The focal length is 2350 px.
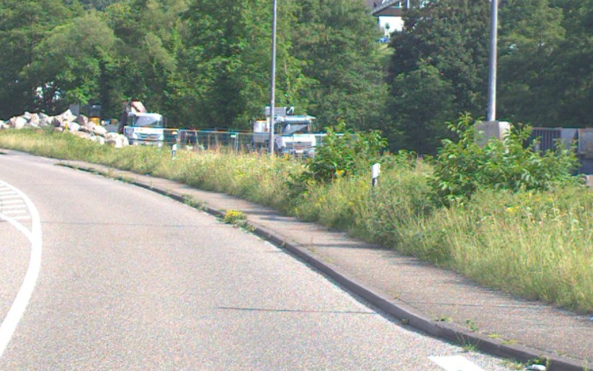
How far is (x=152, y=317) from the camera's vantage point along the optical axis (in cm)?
2201

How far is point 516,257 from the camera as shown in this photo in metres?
24.0

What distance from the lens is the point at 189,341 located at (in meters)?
19.3

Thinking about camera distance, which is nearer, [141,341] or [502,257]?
[141,341]

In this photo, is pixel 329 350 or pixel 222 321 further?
pixel 222 321

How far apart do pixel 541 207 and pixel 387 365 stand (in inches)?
442

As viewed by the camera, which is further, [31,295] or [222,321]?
[31,295]

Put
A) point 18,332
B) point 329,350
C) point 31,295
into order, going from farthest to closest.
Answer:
point 31,295, point 18,332, point 329,350

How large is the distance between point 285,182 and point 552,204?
26281 millimetres

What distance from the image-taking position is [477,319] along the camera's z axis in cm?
2004

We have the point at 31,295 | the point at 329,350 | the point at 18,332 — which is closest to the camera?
the point at 329,350

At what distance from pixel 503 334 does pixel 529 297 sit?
399 cm

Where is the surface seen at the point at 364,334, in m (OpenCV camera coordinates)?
(0.58, 1.25, 20.01)

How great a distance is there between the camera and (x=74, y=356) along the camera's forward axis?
17975mm

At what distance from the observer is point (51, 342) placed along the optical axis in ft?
63.7

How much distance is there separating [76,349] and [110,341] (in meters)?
0.69

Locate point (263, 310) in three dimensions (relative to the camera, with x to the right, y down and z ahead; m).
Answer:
(-0.32, 1.21, 22.95)

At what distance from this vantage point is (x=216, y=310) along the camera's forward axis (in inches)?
904

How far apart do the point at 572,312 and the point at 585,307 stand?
1.06ft

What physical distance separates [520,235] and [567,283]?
5.06 metres

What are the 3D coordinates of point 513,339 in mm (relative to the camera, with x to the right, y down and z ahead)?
(1683, 1186, 18268)

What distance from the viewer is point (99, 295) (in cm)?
2546

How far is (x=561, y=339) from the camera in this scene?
18234 mm
